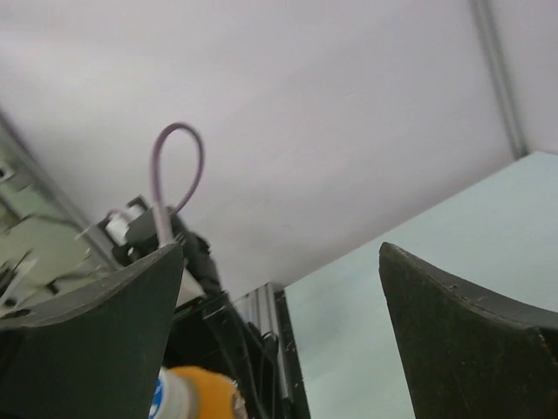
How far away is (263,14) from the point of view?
0.70 metres

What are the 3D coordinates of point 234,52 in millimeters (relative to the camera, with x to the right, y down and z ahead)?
(-104, -339, 726)

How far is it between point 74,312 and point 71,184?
84.8 cm

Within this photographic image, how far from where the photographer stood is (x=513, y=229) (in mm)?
642

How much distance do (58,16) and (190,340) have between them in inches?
28.61

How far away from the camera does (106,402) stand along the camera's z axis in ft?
0.29

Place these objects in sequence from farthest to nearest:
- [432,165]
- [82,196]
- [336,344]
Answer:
[432,165]
[82,196]
[336,344]

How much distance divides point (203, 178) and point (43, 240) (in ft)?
1.31

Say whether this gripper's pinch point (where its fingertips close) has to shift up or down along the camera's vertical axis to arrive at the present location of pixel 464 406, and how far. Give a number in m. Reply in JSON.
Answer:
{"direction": "down", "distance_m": 0.030}

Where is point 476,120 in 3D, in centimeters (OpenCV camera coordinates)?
(47.4, -22.2, 82.7)

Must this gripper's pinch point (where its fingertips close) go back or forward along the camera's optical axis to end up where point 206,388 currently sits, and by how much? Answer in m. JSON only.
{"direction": "forward", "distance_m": 0.031}

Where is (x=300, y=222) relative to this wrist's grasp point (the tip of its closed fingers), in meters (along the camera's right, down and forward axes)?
(0.046, 0.010, 0.730)

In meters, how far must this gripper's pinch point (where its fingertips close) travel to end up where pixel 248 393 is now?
0.18

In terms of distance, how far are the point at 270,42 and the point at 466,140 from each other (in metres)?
0.53

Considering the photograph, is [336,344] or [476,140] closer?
[336,344]

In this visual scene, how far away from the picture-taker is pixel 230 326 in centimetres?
27.9

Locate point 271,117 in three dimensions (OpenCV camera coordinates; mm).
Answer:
(-26, -215, 781)

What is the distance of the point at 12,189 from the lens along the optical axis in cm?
74.0

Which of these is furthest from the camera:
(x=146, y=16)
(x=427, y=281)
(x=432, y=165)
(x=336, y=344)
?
(x=432, y=165)

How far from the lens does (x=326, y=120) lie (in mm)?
794

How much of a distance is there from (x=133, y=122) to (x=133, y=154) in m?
0.07

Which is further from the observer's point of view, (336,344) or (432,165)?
(432,165)

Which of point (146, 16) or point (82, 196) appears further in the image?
point (82, 196)

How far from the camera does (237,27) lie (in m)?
0.71

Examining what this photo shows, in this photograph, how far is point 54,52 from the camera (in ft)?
2.27

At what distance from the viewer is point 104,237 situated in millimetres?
599
